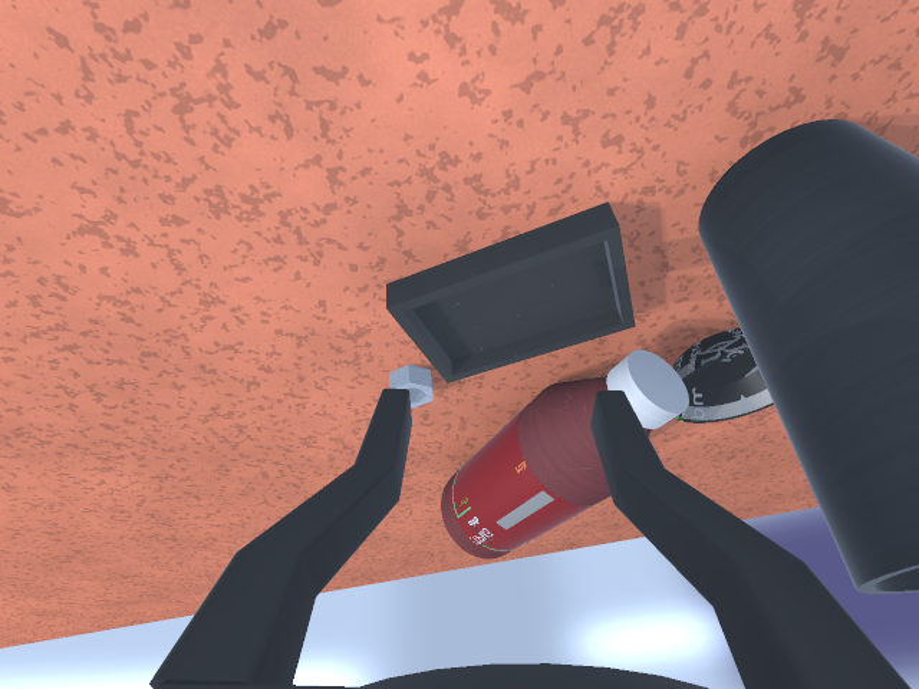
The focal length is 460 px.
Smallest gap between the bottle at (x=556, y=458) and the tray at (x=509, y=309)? roughly 1 centimeter
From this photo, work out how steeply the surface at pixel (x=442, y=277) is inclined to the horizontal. roughly 90 degrees
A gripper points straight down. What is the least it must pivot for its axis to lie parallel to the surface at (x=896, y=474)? roughly 6 degrees
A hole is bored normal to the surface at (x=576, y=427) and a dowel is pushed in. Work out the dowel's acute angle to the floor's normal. roughly 72 degrees
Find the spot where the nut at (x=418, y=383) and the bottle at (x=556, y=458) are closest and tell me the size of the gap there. roughly 4 centimeters
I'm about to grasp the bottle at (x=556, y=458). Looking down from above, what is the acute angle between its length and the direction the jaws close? roughly 64 degrees
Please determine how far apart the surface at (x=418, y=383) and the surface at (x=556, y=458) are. roughly 7 centimeters
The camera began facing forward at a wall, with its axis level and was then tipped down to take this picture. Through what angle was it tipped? roughly 38 degrees
